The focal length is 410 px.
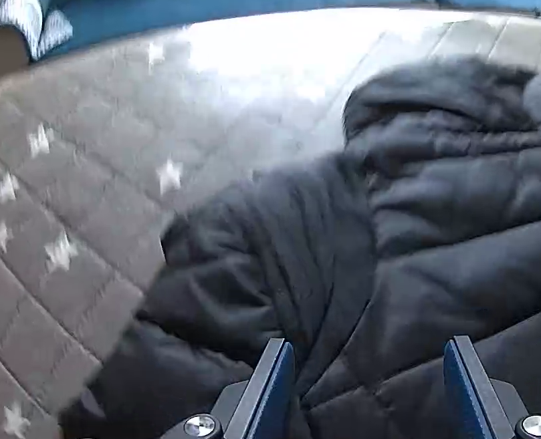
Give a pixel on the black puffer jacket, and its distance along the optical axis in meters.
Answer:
[502,257], 0.178 meters

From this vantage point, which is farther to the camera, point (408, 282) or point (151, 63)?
point (151, 63)

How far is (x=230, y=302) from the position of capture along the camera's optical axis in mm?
181

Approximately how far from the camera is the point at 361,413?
150 millimetres

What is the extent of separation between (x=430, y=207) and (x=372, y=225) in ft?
0.100

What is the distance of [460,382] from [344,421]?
0.240 feet

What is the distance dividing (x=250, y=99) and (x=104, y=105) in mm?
153

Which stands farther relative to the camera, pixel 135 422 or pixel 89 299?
pixel 89 299

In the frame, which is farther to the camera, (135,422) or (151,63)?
(151,63)

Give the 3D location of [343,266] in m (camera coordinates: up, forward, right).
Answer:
(-0.022, 0.187, 0.033)

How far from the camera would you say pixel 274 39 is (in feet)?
1.436

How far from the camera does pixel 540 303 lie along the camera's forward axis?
16.8cm

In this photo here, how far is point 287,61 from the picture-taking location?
416 mm

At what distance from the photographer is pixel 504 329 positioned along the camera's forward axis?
16.5 centimetres

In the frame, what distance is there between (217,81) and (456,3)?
3.935 ft

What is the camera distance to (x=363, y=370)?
6.26 inches

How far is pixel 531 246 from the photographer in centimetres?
17.9

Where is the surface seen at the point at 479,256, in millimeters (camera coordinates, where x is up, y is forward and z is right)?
(-17, 180, 98)
